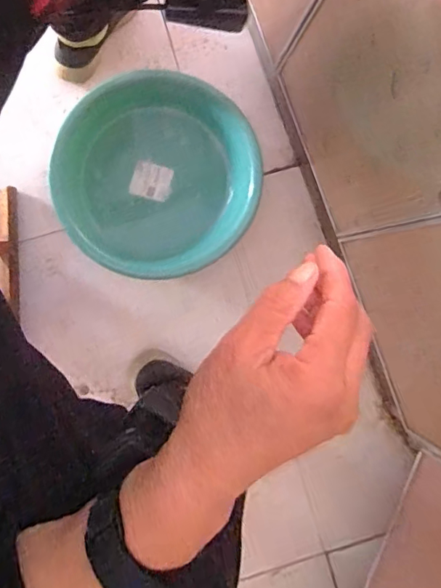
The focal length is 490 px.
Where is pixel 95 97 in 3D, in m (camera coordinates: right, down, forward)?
(-0.215, -0.337, 0.757)

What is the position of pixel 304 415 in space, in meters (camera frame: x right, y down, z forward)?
(0.036, 0.051, 0.255)

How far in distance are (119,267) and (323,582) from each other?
0.58 metres

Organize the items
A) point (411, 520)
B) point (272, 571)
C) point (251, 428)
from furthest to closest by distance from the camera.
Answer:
point (411, 520), point (272, 571), point (251, 428)

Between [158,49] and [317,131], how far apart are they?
368 mm

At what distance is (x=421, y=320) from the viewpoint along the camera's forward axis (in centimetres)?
90.5

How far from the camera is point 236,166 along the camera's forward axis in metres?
0.83

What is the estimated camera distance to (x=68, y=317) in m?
0.86

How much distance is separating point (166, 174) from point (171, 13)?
497mm

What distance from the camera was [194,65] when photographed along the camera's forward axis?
0.89 metres

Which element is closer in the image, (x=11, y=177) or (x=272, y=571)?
(x=11, y=177)

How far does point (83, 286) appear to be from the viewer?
2.864ft

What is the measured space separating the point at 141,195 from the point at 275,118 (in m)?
0.30

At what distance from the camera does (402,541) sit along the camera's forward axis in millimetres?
1269

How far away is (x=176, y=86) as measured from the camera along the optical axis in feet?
2.57

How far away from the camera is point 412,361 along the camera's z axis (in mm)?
886

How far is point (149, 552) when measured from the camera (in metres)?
0.28

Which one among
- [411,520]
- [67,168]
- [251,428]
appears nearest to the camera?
[251,428]

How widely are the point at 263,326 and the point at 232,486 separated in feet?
0.27

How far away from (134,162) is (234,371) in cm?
67.5

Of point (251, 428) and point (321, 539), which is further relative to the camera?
point (321, 539)

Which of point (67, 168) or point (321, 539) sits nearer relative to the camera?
point (67, 168)

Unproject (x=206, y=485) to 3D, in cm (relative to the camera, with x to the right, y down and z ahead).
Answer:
(-1.0, 9.0, 27.6)
